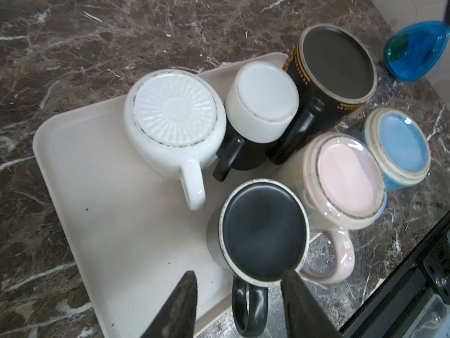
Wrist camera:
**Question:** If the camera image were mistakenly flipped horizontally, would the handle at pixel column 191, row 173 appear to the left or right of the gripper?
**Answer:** right

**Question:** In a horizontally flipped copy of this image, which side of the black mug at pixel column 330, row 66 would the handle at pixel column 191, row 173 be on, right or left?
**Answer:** right

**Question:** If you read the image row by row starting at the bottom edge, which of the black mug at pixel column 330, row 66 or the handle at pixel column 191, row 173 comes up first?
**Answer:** the handle

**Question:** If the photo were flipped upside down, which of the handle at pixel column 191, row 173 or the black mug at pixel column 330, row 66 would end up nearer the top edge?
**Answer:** the handle

